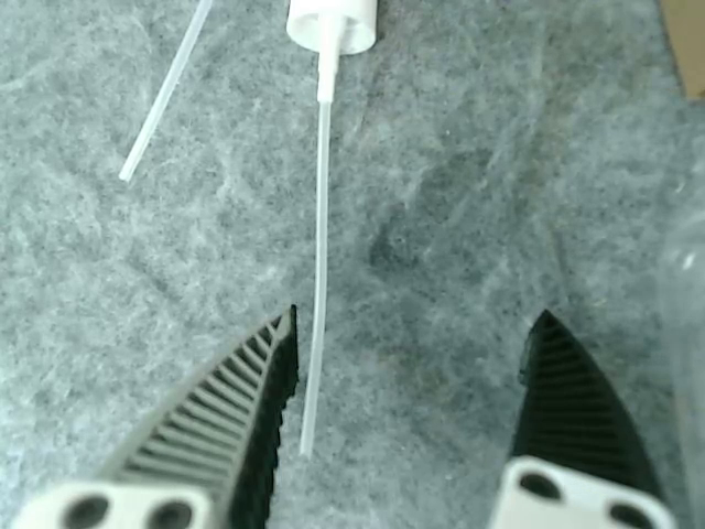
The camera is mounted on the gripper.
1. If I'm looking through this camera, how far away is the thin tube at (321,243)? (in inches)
~5.2 inches
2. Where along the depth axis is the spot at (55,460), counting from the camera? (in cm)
~14.5 centimeters
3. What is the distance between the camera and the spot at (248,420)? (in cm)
~8.9 centimeters
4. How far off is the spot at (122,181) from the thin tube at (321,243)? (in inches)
~2.4 inches
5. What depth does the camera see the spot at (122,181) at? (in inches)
~5.6 inches
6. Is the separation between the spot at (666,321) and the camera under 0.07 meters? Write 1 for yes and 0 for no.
0
